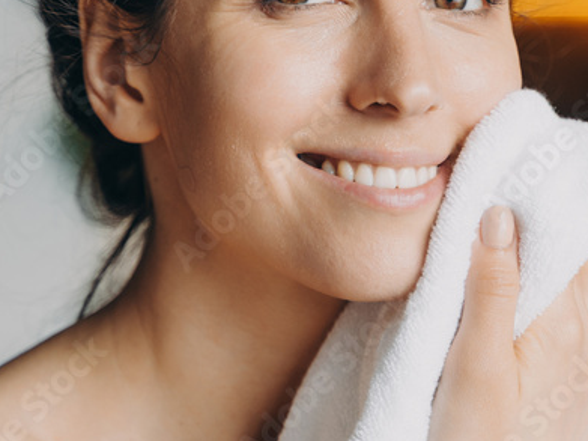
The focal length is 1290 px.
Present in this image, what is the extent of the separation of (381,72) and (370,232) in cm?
11

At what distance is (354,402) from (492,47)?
28 cm

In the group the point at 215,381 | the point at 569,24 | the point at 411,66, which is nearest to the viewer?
the point at 411,66

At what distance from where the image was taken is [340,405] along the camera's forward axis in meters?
0.94

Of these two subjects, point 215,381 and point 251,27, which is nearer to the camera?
point 251,27

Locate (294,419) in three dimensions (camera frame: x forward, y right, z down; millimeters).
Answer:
(958, 1, 146)

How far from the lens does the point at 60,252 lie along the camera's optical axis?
254 cm

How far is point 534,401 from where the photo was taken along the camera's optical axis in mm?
907

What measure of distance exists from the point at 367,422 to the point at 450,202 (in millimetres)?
160

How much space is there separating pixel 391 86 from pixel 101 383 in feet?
1.20

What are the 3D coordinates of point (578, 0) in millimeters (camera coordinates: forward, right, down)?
(2225, 498, -385)

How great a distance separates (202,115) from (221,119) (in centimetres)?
2

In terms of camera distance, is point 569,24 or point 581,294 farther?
point 569,24

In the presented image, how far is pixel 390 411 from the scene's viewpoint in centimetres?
86

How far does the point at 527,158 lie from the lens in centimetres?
90

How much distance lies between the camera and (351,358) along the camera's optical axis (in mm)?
956

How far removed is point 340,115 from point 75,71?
0.34 m

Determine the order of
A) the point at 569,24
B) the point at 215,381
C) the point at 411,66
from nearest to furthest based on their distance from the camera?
the point at 411,66 < the point at 215,381 < the point at 569,24

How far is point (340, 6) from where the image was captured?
2.93 ft

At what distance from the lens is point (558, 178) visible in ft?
2.93

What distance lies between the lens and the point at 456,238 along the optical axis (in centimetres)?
89

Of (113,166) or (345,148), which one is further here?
(113,166)

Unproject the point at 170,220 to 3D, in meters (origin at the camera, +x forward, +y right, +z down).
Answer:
(1.05, -0.10, 0.00)
